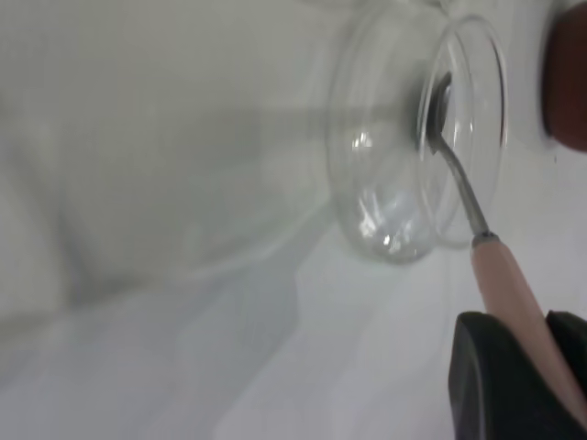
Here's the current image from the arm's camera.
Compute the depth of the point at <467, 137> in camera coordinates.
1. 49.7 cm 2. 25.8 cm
2
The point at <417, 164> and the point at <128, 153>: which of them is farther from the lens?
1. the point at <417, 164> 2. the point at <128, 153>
1
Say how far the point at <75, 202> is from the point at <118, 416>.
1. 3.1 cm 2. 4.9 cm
2
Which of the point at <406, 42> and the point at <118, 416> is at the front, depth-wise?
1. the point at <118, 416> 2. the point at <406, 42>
1
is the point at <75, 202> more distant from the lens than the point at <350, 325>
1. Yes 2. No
2
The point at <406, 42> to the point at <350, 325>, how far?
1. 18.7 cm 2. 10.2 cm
2
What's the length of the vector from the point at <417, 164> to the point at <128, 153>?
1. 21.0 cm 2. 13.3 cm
2
